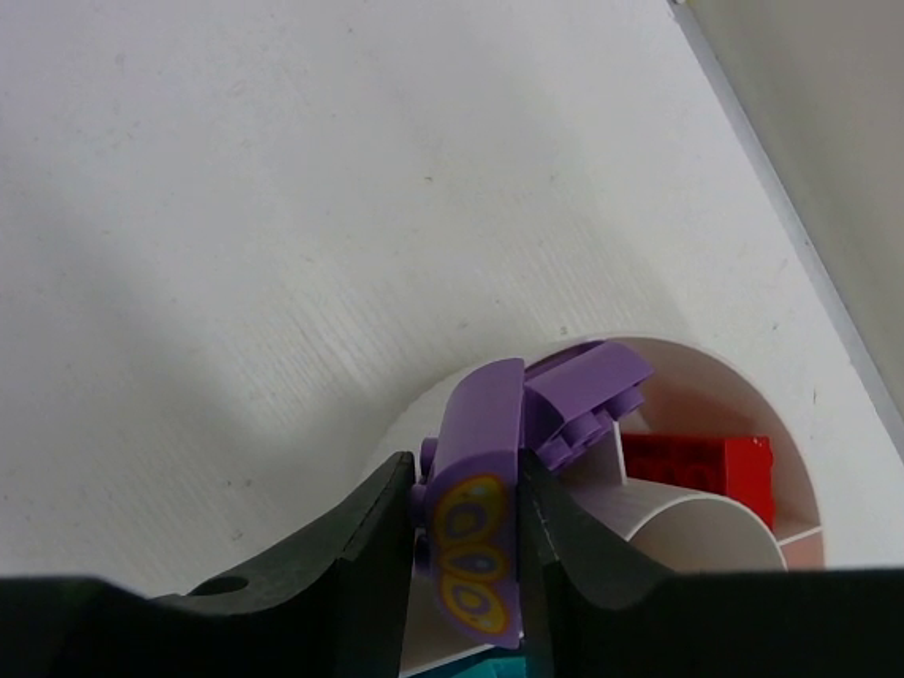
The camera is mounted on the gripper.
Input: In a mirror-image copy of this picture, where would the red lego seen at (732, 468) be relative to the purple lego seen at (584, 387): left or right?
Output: left
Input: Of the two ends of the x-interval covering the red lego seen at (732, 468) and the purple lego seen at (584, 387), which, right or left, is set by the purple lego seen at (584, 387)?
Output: left
